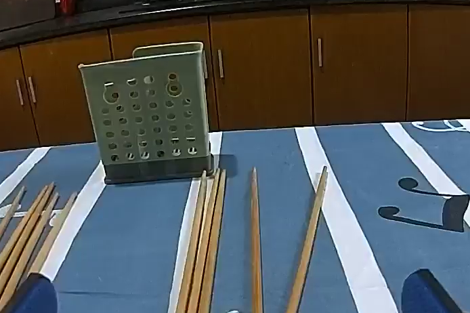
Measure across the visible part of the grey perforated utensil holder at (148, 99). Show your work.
True span ≈ 12.7 cm
Edges: (92, 118), (206, 108)
Span in pixels = √((206 − 92)² + (118 − 108)²) = 114 px
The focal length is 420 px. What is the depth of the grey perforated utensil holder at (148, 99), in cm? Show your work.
Distance = focal length × true span / span in pixels = 420 × 12.7 / 114 = 46.8 cm
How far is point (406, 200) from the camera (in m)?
0.39
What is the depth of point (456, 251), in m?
0.30
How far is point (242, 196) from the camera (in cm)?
42.6
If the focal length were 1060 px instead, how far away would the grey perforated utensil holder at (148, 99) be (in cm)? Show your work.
Distance = focal length × true span / span in pixels = 1060 × 12.7 / 114 = 118.1 cm
